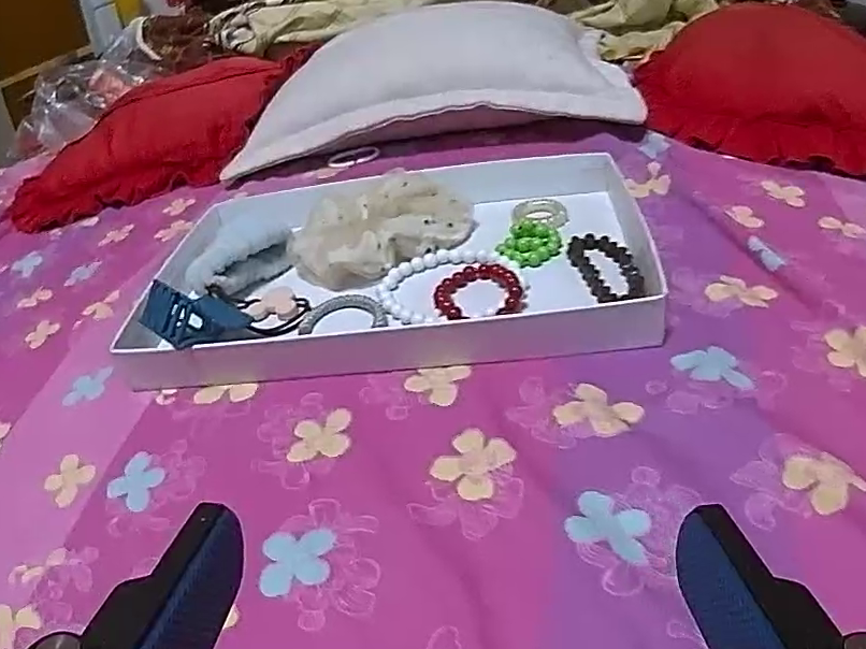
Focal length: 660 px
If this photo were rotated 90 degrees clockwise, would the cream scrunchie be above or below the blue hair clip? below
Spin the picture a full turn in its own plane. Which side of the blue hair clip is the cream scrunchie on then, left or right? right
